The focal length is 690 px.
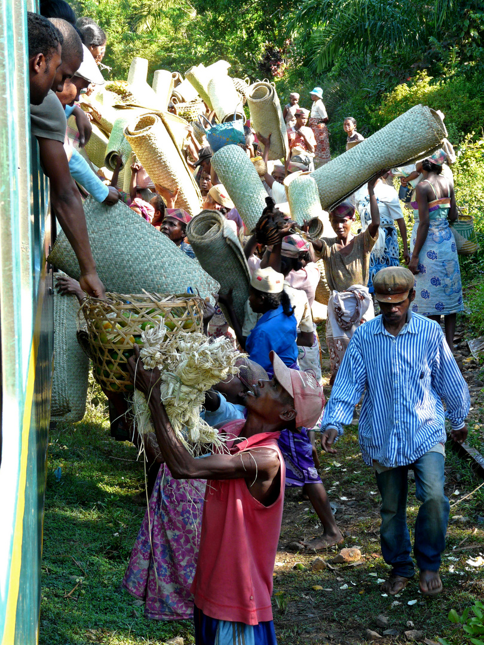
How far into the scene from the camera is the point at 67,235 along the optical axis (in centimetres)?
260

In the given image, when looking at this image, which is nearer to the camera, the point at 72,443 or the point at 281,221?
the point at 281,221

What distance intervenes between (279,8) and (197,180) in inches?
654

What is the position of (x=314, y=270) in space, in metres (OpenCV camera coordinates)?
(0.59, -0.42, 5.69)

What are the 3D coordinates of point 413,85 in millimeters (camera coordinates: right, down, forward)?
(4058, -5616, 16438)

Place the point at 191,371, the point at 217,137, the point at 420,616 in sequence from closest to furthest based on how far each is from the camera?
1. the point at 191,371
2. the point at 420,616
3. the point at 217,137

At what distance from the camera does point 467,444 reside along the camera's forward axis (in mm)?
5402

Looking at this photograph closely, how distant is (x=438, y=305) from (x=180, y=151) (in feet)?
9.97

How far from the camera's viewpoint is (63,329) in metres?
3.78

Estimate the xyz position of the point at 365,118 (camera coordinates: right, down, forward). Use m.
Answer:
(3.18, -5.24, 17.81)

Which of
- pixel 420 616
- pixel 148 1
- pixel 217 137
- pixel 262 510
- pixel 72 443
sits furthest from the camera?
pixel 148 1

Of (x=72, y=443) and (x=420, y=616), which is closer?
(x=420, y=616)

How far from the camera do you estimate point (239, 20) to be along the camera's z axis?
76.0 feet

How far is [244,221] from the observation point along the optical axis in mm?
5496

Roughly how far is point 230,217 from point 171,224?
1004 mm

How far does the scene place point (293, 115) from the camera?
13469 mm

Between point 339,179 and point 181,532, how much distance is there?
10.5ft

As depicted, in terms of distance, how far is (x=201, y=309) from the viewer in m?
2.45

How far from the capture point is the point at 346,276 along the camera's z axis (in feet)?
19.9

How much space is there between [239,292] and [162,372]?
2.51 metres

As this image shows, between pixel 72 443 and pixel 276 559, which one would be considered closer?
pixel 276 559

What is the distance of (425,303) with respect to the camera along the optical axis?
7188 mm

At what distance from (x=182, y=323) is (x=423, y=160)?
509 cm
